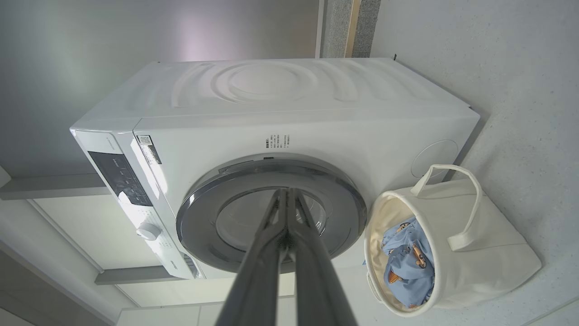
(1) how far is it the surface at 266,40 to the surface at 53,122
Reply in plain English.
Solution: Straight-line distance, the surface at 266,40 to the surface at 53,122: 1298 mm.
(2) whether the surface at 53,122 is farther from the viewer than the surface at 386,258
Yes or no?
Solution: yes
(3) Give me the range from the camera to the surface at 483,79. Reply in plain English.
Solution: Relative to the camera, the surface at 483,79 sits at a depth of 476 mm.
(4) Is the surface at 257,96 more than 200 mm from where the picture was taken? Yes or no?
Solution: yes
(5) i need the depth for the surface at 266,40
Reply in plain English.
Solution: The distance between the lens and the surface at 266,40 is 1157 mm.
